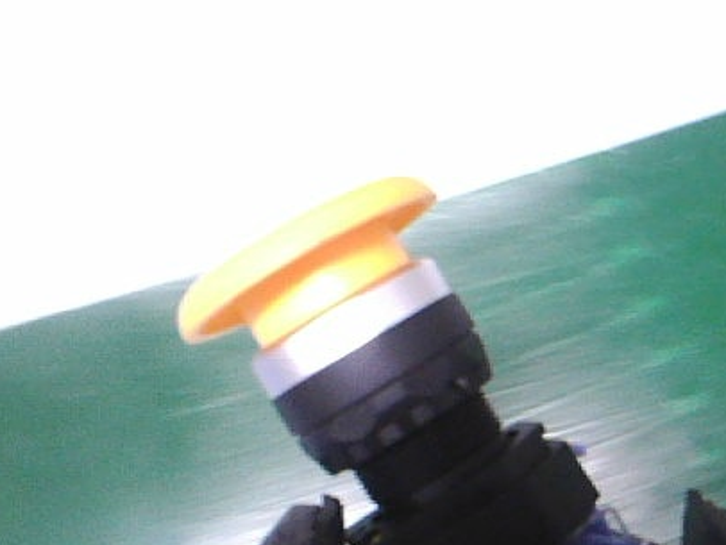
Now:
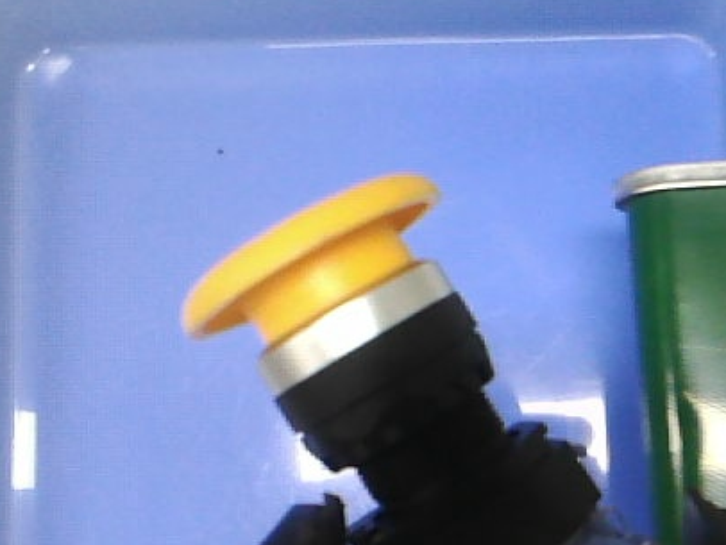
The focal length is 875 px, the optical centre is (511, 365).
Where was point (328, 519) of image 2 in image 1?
on the gripper
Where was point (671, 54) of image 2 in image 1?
out of view
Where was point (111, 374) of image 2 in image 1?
out of view
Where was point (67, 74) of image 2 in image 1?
out of view
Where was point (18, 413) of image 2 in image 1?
out of view
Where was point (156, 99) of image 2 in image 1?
out of view
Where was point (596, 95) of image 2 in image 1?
out of view
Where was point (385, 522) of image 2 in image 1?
on the gripper
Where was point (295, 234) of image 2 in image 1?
moved
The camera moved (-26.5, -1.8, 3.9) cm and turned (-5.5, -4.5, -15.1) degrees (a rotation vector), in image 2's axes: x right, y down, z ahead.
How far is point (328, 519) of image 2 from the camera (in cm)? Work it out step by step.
In image 1: it moves with the camera, so can't triangulate
Depth ≈ 11.5 cm
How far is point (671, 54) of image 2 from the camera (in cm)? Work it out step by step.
In image 1: out of view, so can't triangulate
Depth ≈ 27.6 cm
